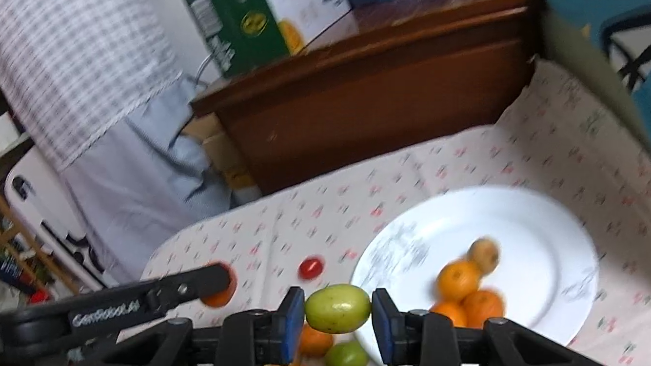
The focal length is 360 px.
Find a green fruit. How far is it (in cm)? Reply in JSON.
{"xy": [334, 308], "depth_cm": 14.1}
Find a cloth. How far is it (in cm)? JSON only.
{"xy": [73, 42], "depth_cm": 50.8}
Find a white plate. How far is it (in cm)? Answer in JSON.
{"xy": [545, 275], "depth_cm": 24.9}
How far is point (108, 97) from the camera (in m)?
0.583
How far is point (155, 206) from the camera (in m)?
0.693
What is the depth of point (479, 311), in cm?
23.0
